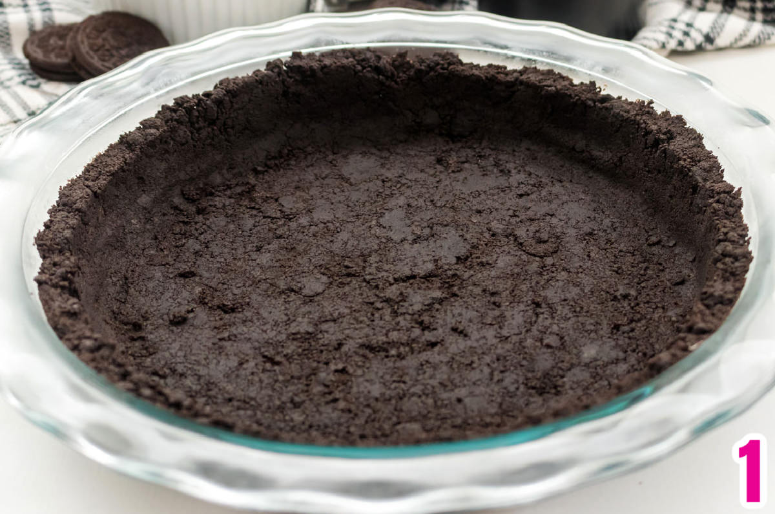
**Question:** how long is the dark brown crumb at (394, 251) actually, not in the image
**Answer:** 22.5 centimeters

